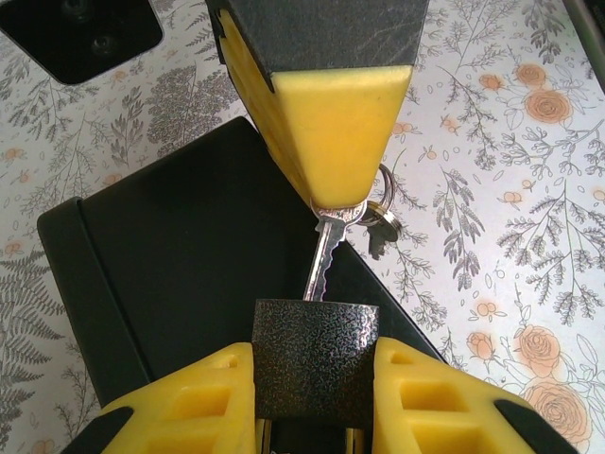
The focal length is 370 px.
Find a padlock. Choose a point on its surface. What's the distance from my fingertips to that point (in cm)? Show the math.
Where the fingertips would meet: at (312, 362), depth ≈ 9.4 cm
Padlock: at (317, 364), depth ≈ 8.5 cm
Ahead = object depth - fingertip depth = 8.5 - 9.4 = -0.9 cm
Right of the fingertips ≈ 0.1 cm
Down from the fingertips ≈ -0.3 cm
Distance = √(ahead² + right² + down²) = √((-0.9)² + 0.1² + (-0.3)²) = 1.0 cm
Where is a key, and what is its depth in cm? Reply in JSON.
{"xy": [325, 257], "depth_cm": 10.4}
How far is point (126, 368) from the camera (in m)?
0.106
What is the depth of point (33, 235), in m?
0.344
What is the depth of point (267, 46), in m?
0.084
